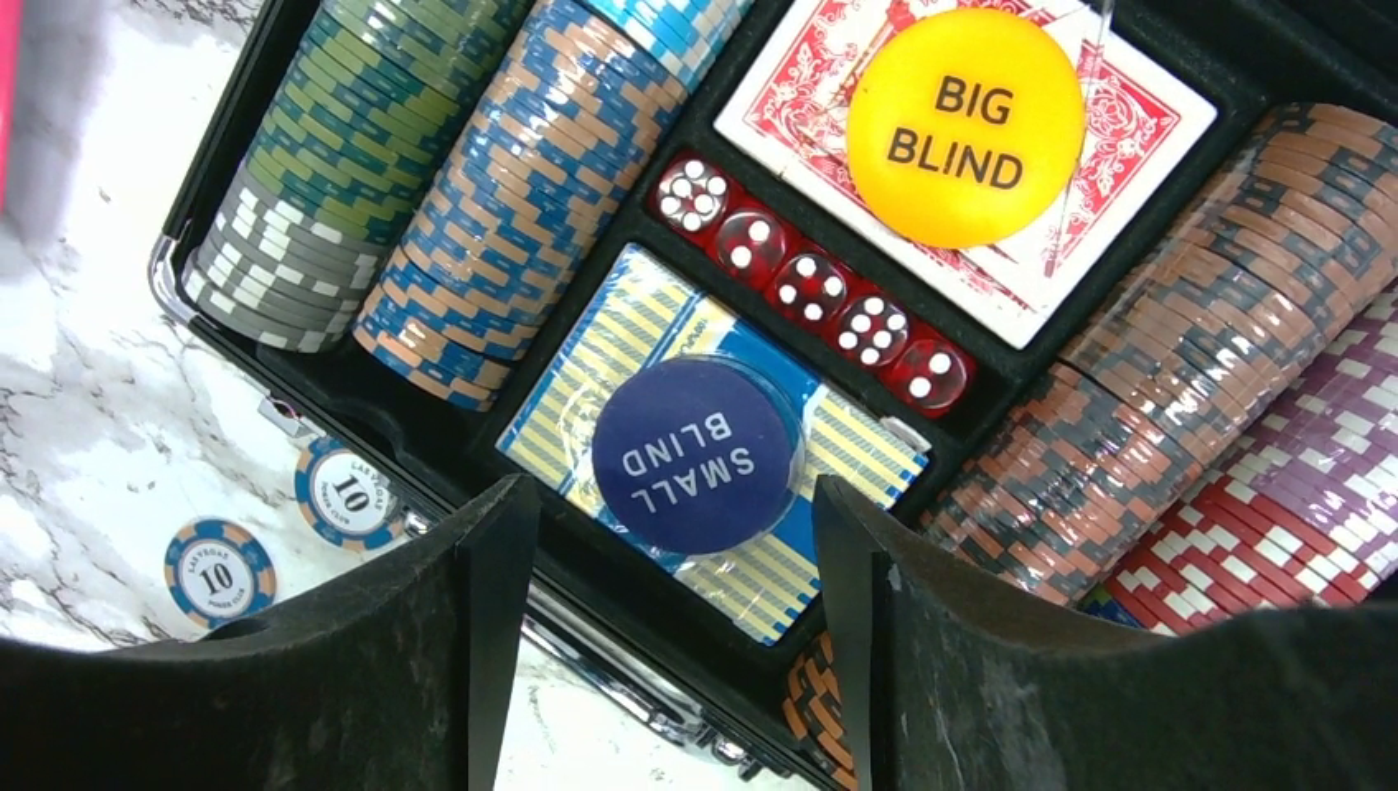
Prompt: How wide does the hand have to open to take the round blue button at x=696, y=440? Give it in mm. A rough figure will do.
Response: 51

Prompt: What's the spatial distance between the round blue button at x=696, y=440 and the orange button at x=968, y=116? Give it in mm. A rough figure will do.
Response: 92

